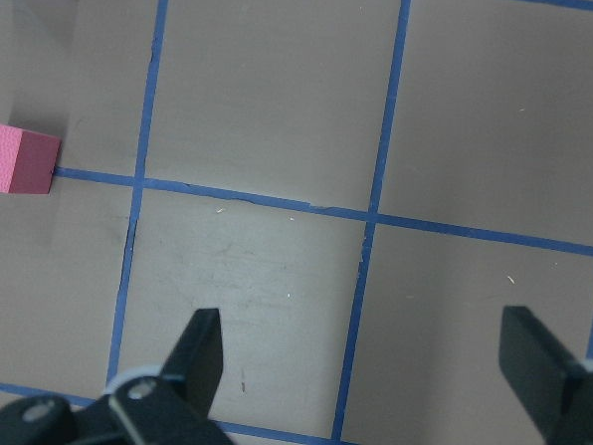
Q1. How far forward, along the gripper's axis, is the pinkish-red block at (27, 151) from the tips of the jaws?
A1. Around 27.6 cm to go.

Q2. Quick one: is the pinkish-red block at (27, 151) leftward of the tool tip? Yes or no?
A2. yes

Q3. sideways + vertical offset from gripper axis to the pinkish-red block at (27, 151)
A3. Move the gripper 29.5 cm to the left and 3.0 cm up.

